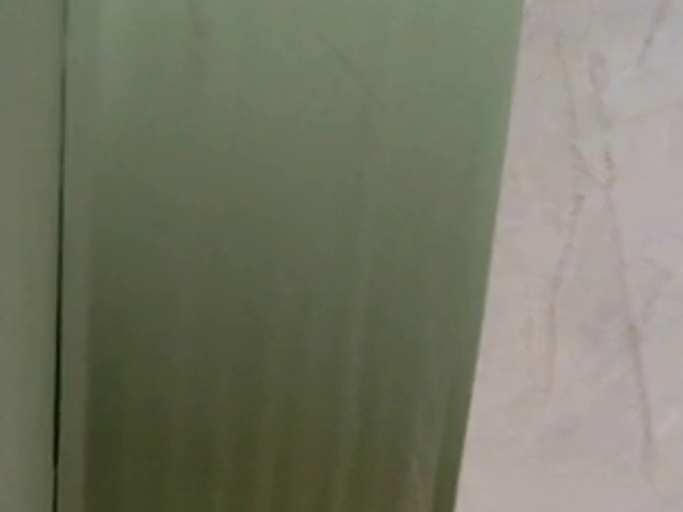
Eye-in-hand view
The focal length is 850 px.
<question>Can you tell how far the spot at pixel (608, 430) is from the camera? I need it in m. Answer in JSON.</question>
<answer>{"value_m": 0.172}</answer>
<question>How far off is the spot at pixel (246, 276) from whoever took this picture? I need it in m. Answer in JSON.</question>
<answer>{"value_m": 0.066}</answer>
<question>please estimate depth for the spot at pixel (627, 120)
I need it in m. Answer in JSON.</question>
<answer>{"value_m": 0.176}</answer>
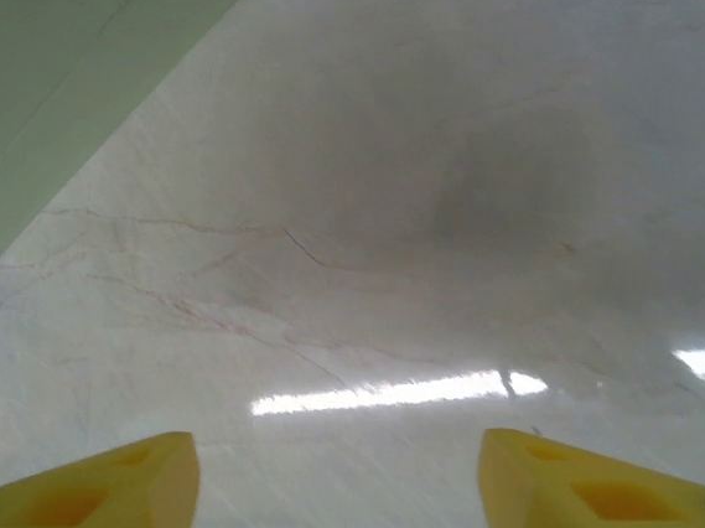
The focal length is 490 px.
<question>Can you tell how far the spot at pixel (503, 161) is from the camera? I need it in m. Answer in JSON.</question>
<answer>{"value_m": 0.125}</answer>
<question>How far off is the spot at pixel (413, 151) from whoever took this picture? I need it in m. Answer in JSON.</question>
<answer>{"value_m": 0.131}</answer>
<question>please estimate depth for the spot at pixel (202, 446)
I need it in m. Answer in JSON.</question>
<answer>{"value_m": 0.174}</answer>
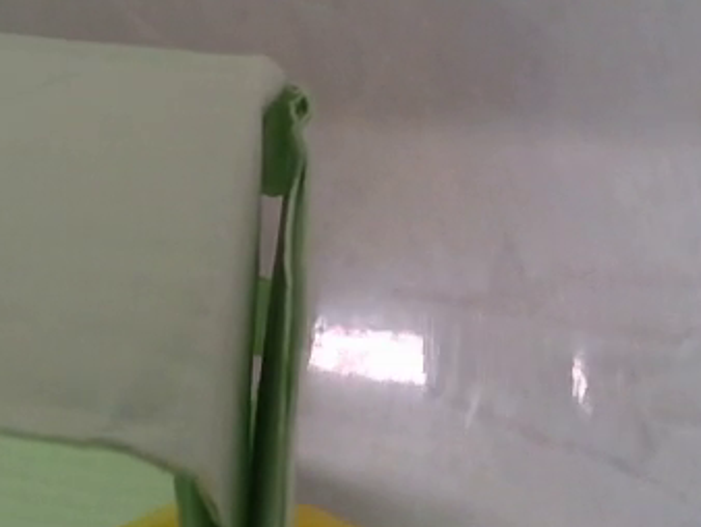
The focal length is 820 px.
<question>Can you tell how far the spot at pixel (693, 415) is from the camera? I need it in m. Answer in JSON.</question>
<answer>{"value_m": 0.155}</answer>
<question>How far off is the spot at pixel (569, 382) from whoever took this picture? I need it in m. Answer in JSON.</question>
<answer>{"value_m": 0.153}</answer>
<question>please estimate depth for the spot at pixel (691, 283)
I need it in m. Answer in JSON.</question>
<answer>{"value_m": 0.144}</answer>
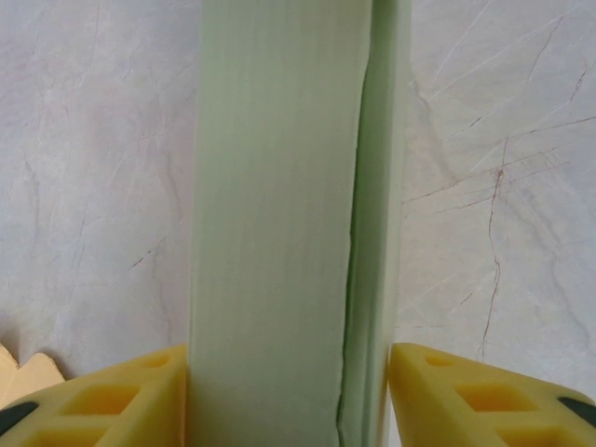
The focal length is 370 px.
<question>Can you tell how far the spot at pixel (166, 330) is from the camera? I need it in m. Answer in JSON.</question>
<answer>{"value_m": 0.215}</answer>
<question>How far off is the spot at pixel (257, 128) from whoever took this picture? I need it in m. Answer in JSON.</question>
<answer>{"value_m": 0.070}</answer>
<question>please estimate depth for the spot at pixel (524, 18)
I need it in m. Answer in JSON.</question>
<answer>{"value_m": 0.143}</answer>
